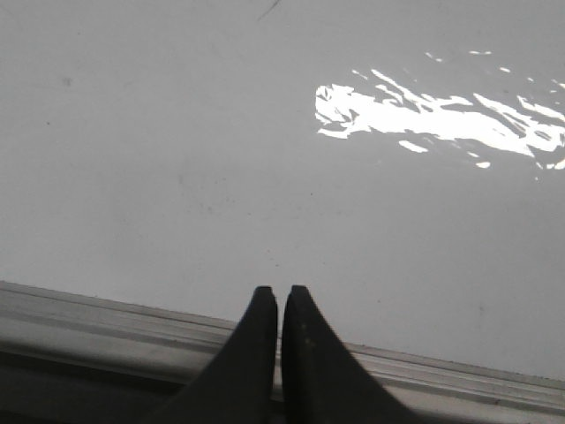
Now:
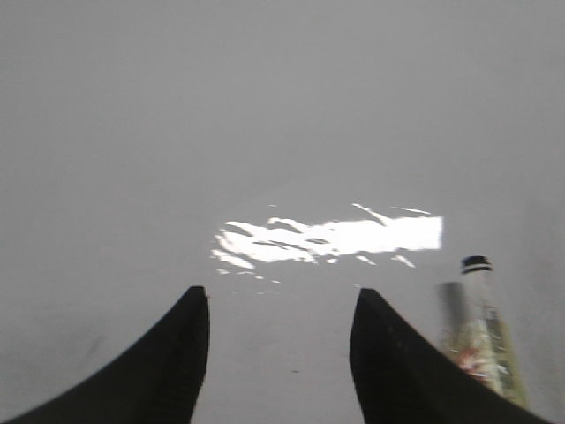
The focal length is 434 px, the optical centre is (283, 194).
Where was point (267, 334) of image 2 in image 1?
[470, 43]
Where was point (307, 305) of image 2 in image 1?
[530, 23]
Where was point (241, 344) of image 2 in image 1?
[436, 46]
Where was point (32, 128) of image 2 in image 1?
out of view
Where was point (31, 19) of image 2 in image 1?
out of view
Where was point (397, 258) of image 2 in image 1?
out of view
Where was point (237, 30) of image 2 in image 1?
out of view
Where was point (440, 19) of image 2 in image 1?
out of view
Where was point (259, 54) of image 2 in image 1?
out of view
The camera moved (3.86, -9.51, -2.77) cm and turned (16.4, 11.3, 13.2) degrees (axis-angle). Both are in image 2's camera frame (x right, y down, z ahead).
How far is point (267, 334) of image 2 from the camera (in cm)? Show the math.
In image 1: (470, 43)
Lens distortion: small
With the camera's turn undone = (470, 43) rotated by (-16.4, -11.3, -13.2) degrees = (347, 152)
Disparity in y = 152 − 334 = -182 px
Pixels from centre = 152 − 194 = -42 px
Depth = (focal length × move down − pixels from centre × move ahead) ÷ disparity = (434 × (-9.51) − (-42) × (-2.77)) ÷ (-182) = (-4127.34 − 116.34) ÷ (-182) = -4243.68 ÷ (-182) = 23.3 cm
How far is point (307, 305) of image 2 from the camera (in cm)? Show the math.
In image 1: (530, 23)
Lens distortion: small
With the camera's turn undone = (530, 23) rotated by (-16.4, -11.3, -13.2) degrees = (389, 128)
Disparity in y = 128 − 305 = -177 px
Pixels from centre = 128 − 194 = -66 px
Depth = (focal length × move down − pixels from centre × move ahead) ÷ disparity = (434 × (-9.51) − (-66) × (-2.77)) ÷ (-177) = (-4127.34 − 182.82) ÷ (-177) = -4310.16 ÷ (-177) = 24.4 cm
